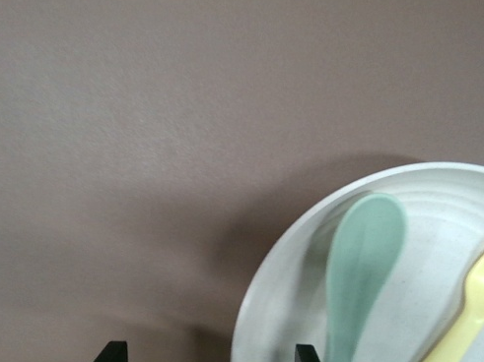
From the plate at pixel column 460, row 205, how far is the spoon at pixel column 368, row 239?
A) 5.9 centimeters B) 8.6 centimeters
A
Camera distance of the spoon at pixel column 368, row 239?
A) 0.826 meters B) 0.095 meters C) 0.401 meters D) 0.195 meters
D
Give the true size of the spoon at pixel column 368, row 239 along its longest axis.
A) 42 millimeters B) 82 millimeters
B
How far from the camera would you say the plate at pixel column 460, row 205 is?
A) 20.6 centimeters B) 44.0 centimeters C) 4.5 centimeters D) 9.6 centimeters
A
